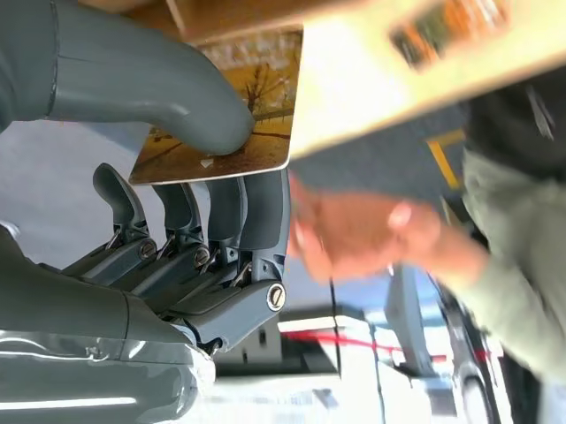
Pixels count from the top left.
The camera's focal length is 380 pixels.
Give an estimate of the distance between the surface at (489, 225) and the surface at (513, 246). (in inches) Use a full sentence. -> The segment joining the surface at (489, 225) and the surface at (513, 246) has a length of 3.1 in.
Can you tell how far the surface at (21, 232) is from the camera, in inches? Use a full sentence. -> The distance from the camera to the surface at (21, 232) is 82.7 in.
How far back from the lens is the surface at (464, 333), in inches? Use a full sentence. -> The surface at (464, 333) lies at roughly 56.1 in from the camera.
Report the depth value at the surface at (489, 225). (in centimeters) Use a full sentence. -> The estimated depth of the surface at (489, 225) from the camera is 78.4 cm.
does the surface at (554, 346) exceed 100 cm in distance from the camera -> No
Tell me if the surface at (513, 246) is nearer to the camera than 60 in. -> Yes
